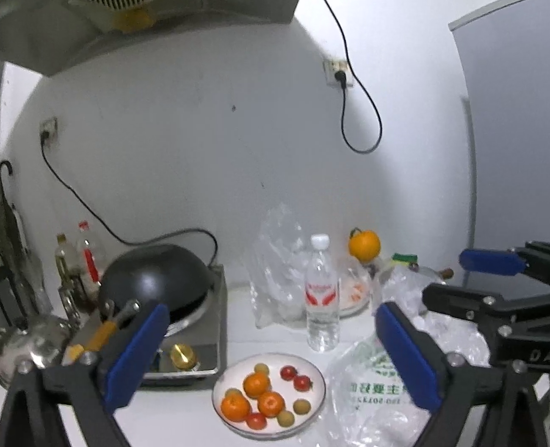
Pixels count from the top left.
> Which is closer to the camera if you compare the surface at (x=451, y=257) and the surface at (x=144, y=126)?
surface at (x=144, y=126)
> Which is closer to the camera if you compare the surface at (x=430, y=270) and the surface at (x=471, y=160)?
surface at (x=430, y=270)
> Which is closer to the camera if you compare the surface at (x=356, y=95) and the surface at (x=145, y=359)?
surface at (x=145, y=359)
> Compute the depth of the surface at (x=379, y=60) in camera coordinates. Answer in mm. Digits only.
705
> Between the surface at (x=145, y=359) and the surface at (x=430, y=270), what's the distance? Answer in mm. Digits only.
692
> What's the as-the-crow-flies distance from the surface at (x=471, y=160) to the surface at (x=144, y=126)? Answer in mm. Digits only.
1198
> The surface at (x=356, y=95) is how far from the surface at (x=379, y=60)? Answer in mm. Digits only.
180
